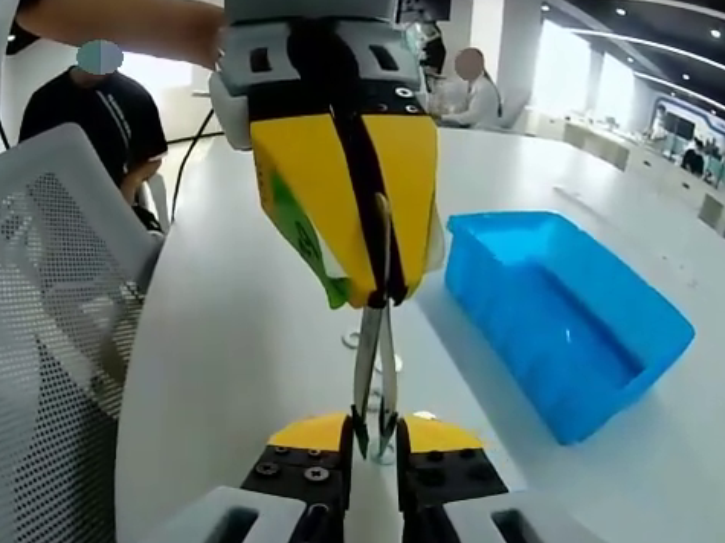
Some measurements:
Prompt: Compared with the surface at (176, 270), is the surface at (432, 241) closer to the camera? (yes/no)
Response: yes

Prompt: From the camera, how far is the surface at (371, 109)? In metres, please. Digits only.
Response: 0.083

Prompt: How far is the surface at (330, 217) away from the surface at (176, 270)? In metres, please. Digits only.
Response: 0.232

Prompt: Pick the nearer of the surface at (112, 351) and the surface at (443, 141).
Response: surface at (112, 351)

